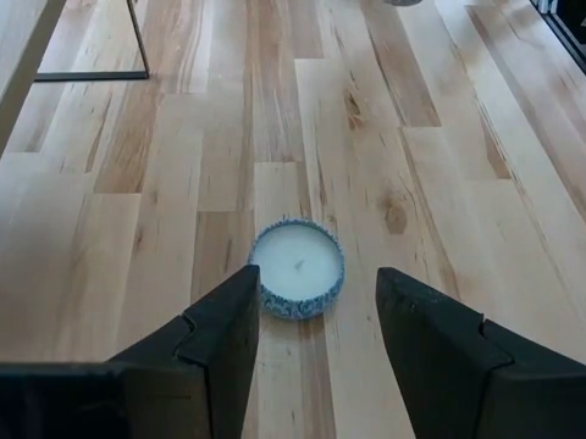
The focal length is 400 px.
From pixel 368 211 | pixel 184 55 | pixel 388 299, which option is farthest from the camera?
pixel 184 55

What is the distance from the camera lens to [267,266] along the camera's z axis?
0.25 meters

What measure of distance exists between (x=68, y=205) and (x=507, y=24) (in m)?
0.53

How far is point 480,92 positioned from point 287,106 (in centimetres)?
20.3

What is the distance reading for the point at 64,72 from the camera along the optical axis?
0.39 meters

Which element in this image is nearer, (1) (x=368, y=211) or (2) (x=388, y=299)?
(2) (x=388, y=299)

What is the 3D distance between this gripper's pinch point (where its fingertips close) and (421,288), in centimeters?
2.9

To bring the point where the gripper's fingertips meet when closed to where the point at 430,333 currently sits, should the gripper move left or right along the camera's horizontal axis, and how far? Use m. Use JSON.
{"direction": "right", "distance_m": 0.019}

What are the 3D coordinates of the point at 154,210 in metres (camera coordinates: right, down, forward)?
(-0.108, -0.007, 0.304)

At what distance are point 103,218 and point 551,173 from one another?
0.38 meters

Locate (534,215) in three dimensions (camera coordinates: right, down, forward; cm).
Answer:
(19.8, -0.3, 32.6)

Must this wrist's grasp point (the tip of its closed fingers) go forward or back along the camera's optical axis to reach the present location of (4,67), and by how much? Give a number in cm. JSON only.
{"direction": "forward", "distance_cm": 5.3}

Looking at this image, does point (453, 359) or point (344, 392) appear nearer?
point (453, 359)

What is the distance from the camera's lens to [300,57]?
42.2 centimetres

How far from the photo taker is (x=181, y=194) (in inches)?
12.35

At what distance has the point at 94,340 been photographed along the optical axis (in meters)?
0.25

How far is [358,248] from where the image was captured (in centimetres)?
29.7

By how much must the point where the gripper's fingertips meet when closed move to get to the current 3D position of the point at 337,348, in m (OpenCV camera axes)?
(0.021, 0.063, 0.145)

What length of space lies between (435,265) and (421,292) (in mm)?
220

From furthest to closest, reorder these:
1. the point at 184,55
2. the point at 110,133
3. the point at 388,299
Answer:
the point at 184,55 > the point at 110,133 > the point at 388,299

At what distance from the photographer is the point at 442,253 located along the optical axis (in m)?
0.30

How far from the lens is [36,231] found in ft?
0.94

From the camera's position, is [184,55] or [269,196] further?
[184,55]

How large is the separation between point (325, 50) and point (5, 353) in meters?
0.39

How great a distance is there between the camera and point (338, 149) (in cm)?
35.2

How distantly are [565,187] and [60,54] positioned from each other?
0.50 m

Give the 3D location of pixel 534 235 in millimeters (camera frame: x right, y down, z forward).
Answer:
(191, 13, 314)
